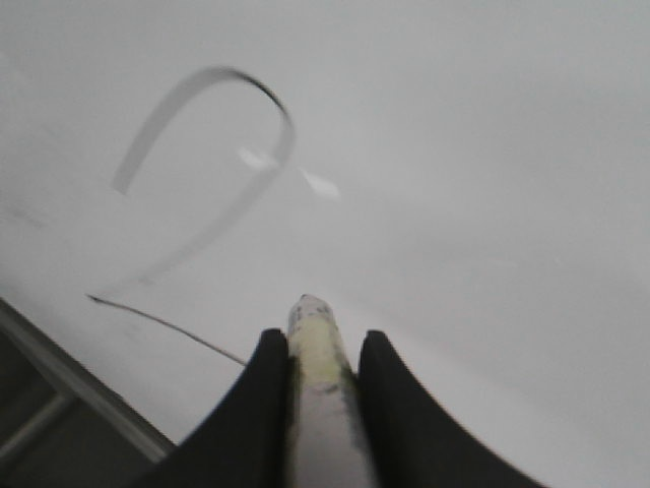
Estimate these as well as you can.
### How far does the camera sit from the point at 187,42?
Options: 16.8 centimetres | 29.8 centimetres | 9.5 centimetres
29.8 centimetres

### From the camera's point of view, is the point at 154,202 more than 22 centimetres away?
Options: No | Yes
Yes

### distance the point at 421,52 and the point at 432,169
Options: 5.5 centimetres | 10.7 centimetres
5.5 centimetres

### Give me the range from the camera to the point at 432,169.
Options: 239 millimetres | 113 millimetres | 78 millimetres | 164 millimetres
239 millimetres

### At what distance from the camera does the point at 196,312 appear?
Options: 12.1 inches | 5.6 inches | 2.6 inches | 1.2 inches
12.1 inches

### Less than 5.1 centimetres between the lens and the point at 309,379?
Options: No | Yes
No

